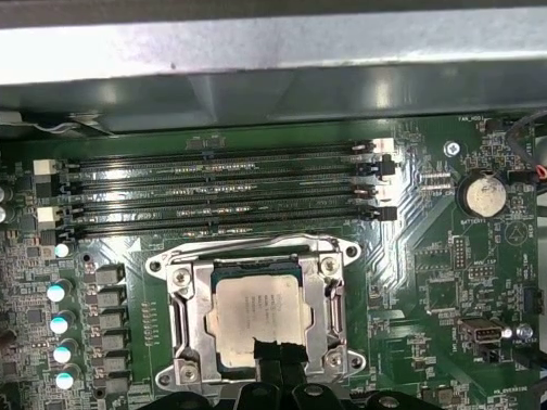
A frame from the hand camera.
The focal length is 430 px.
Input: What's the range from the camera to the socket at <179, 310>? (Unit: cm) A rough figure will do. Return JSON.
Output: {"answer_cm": 20}
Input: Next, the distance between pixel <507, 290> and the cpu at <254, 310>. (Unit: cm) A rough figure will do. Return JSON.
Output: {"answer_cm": 13}
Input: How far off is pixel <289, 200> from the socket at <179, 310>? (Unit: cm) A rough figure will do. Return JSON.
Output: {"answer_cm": 7}
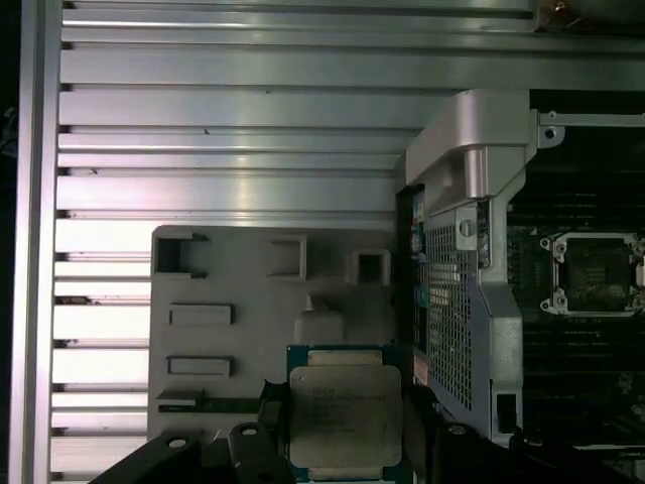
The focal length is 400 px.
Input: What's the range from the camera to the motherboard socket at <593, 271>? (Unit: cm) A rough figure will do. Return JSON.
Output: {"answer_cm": 36}
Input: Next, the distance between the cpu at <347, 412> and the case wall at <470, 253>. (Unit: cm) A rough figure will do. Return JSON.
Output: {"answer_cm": 12}
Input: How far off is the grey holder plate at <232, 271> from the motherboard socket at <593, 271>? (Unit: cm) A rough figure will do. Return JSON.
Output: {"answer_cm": 32}
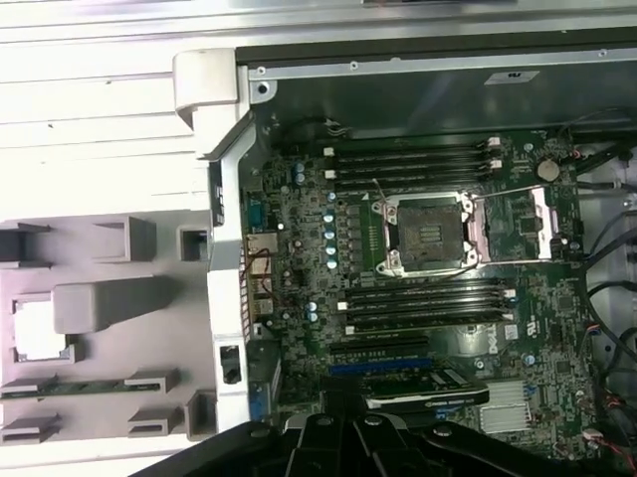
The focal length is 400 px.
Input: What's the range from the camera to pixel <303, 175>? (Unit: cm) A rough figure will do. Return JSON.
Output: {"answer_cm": 36}
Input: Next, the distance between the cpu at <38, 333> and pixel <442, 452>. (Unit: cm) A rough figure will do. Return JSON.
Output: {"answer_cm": 37}
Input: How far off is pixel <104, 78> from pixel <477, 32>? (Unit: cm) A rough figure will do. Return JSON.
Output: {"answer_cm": 37}
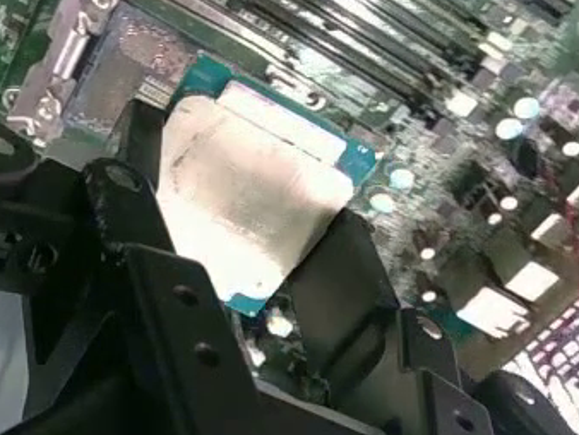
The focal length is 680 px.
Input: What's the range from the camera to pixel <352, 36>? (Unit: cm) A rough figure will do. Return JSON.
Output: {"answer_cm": 24}
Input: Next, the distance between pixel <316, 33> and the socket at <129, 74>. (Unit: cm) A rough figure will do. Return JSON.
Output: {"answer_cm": 7}
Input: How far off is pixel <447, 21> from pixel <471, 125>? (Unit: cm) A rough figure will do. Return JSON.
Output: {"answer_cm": 4}
